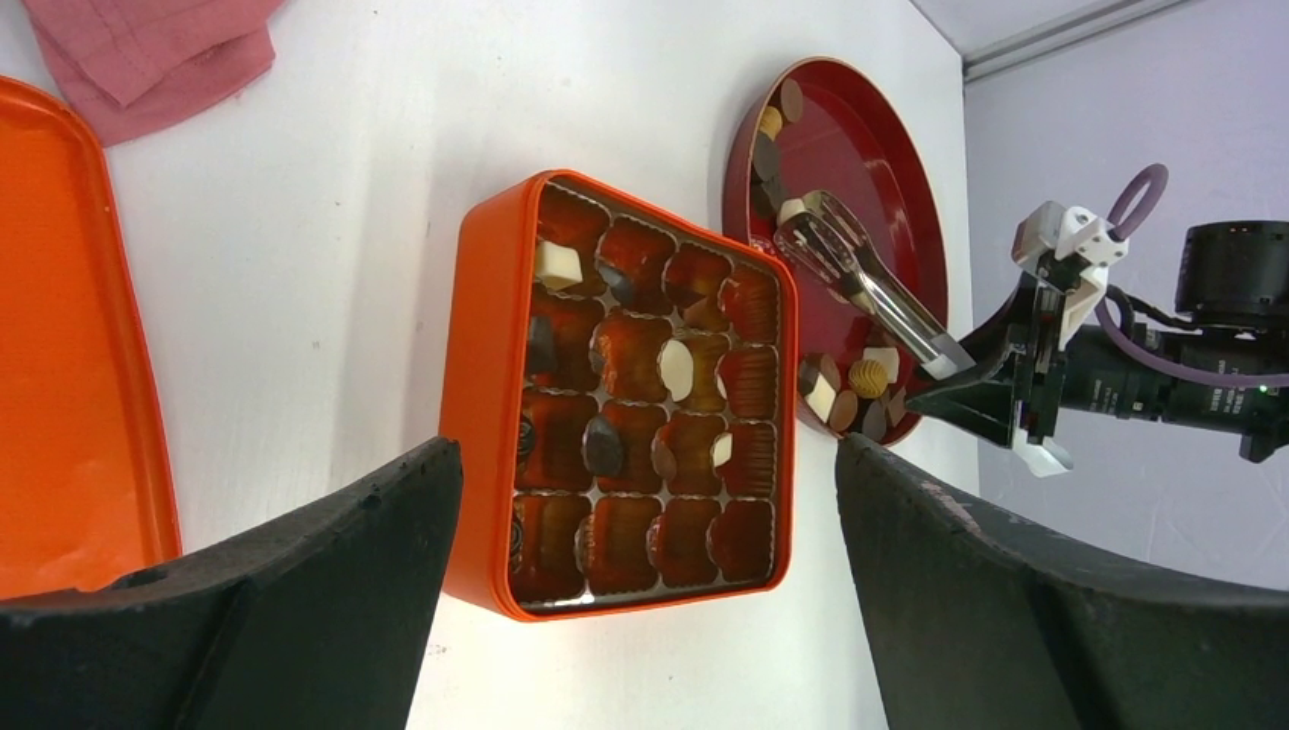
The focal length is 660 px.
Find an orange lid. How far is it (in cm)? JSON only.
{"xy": [87, 498], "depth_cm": 20.1}
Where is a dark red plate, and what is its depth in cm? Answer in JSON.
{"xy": [847, 152], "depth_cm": 55.3}
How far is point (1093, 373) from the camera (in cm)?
40.2
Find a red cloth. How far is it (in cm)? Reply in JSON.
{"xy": [149, 60], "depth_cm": 21.6}
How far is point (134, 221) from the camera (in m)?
0.217
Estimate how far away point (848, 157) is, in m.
0.555
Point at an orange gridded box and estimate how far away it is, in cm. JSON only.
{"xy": [651, 531], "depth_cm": 31.3}
